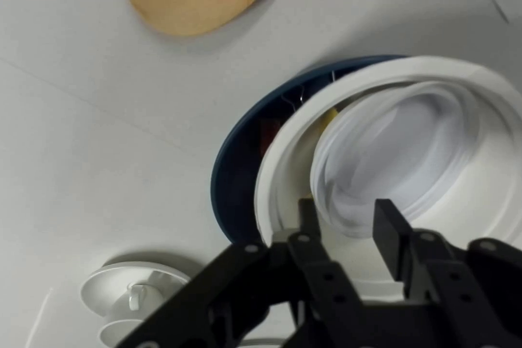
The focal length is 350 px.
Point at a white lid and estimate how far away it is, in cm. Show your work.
Position in the image: (402, 150)
Edge pixels: (311, 188), (480, 123)
Size in the image = √((480 − 311)² + (188 − 123)²) = 181 px
Real size ≈ 9.7 cm
Depth = focal length × real size ÷ size in the image = 350 × 9.7 ÷ 181 = 18.8 cm
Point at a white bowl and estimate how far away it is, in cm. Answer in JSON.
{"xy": [489, 202], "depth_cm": 20.9}
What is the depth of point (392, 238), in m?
0.14
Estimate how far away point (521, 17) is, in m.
0.21
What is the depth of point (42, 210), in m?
0.29
